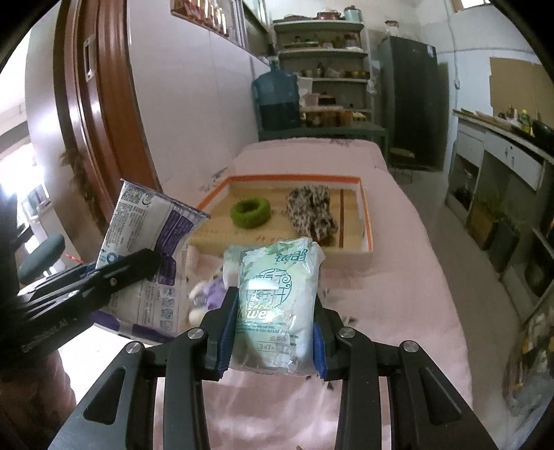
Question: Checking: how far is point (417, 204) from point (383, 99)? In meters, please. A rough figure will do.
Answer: 1.3

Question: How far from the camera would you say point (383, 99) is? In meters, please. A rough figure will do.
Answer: 1.8

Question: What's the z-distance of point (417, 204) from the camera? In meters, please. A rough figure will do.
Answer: 1.4

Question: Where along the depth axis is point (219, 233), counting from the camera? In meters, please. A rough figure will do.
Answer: 0.4

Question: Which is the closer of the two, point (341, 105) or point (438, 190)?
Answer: point (438, 190)

